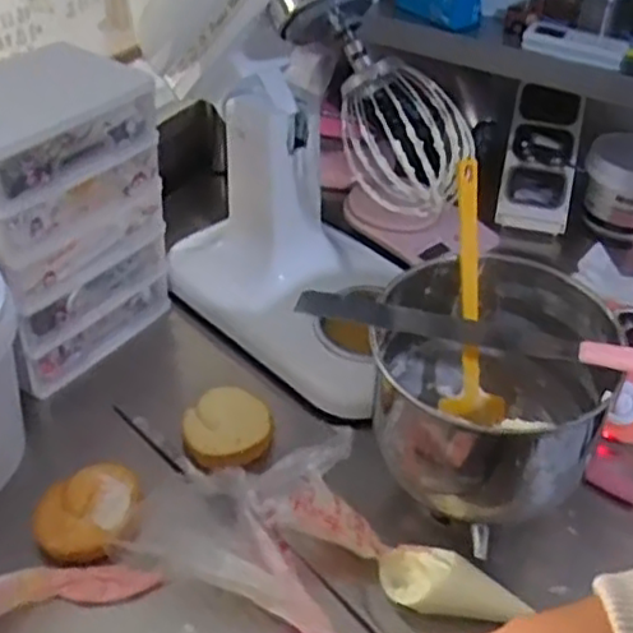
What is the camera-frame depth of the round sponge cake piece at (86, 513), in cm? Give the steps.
Opposite edges: (33, 513), (132, 513)
Physical size parallel to the image plane: about 8.9 cm
Size in the image = 132 - 33 = 99 px
Focal length: about 800 px
Depth = focal length * physical size / size in the image = 800 * 8.9 / 99 = 71.9 cm
